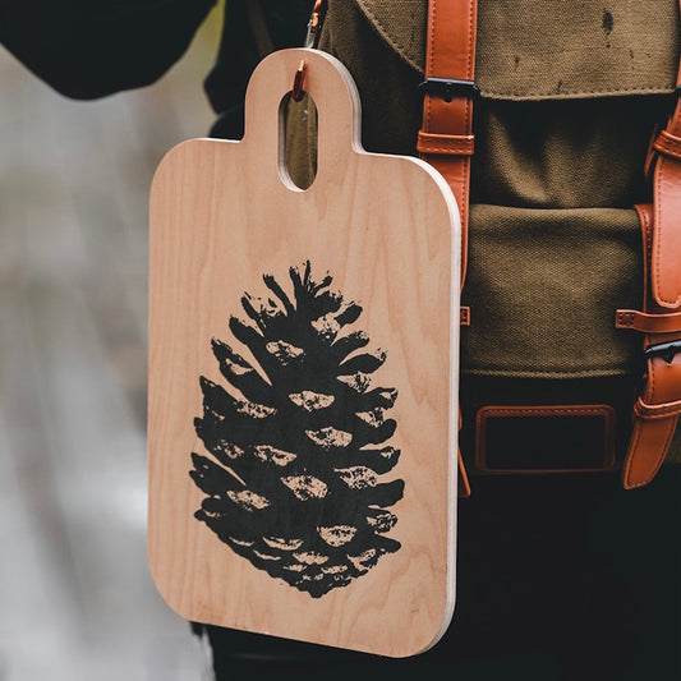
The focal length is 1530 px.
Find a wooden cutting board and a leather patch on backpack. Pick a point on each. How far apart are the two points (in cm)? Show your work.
Wooden cutting board: at (302, 382), depth ≈ 96.4 cm
Leather patch on backpack: at (544, 438), depth ≈ 101.9 cm
Gap across the image ≈ 16.5 cm
Depth gap = 101.9 − 96.4 = 5.5 cm
Straight-line distance = √(gap across the image² + depth gap²) = √(16.5² + 5.5²) = 17.4 cm
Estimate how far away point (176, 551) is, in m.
1.021
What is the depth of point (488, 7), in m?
0.989
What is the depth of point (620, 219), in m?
0.997
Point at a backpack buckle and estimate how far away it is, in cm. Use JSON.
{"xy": [449, 88], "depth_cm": 96.5}
